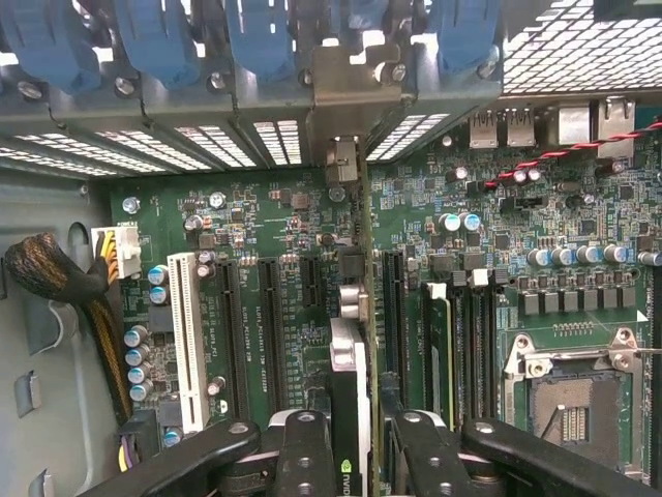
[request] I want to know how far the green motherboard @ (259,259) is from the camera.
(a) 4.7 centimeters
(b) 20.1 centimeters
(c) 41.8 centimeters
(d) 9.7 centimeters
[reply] (b)
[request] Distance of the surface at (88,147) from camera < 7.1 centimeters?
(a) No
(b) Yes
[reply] (a)
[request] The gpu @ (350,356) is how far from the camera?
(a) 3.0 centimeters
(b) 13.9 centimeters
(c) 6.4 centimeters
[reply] (b)
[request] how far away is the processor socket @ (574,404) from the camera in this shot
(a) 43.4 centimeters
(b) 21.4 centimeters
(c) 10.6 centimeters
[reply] (b)
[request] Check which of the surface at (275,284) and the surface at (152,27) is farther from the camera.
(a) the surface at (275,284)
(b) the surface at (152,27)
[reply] (a)
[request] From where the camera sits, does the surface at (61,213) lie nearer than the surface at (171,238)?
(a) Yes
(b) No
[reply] (a)
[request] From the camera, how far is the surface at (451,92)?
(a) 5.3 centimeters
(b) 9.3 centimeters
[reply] (b)
